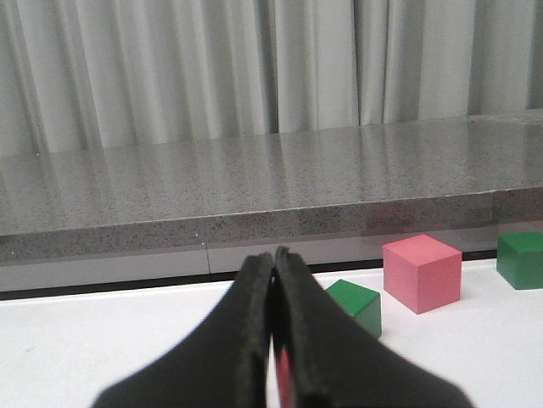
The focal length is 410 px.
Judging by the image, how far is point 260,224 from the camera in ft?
1.786

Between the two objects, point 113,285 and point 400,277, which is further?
point 113,285

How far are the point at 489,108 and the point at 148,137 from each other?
0.948m

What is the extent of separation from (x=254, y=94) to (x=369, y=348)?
3.518 ft

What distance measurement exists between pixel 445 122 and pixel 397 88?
15.4 cm

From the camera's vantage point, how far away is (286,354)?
0.085m

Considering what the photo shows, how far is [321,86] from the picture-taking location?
1105 millimetres

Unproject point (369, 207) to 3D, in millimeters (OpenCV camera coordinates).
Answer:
(125, 29, 535)

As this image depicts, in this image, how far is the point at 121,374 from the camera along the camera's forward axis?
16.50 inches

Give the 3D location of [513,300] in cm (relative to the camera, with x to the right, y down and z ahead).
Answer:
(26.8, 12.8, 46.6)

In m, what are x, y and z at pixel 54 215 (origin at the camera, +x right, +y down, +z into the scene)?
(-0.318, 0.044, 0.613)

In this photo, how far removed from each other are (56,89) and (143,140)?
258 mm

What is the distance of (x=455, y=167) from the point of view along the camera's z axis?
638 millimetres

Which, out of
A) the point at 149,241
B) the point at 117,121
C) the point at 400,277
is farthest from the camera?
the point at 117,121

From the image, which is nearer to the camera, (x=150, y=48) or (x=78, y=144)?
(x=150, y=48)

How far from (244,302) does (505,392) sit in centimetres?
35.7

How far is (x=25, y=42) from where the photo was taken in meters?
1.084

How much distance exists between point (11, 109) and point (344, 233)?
1.037 meters

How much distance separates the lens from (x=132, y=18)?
41.37 inches

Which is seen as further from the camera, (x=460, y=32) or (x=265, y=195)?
(x=460, y=32)

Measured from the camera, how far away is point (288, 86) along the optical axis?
110.4 cm

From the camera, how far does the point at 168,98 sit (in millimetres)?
1119

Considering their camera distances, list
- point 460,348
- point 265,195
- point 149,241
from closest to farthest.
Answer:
point 460,348 < point 149,241 < point 265,195
